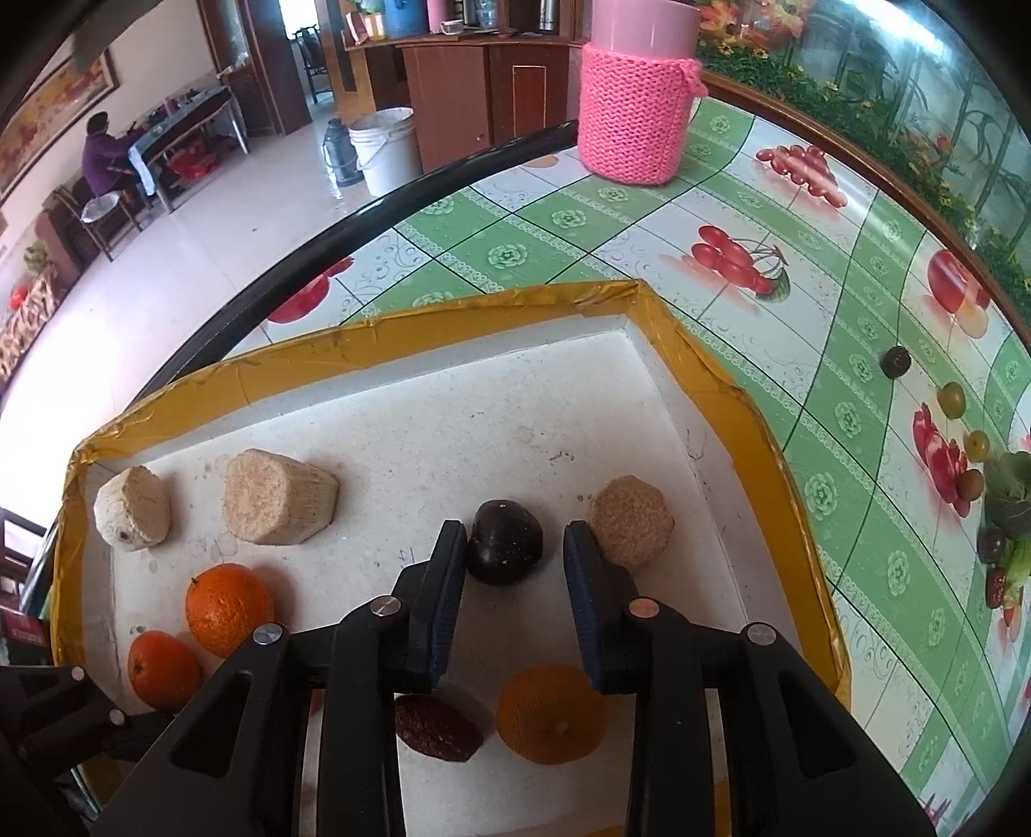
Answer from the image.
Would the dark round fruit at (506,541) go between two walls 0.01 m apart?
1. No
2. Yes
1.
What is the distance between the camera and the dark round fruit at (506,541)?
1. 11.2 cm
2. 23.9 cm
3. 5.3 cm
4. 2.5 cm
1.
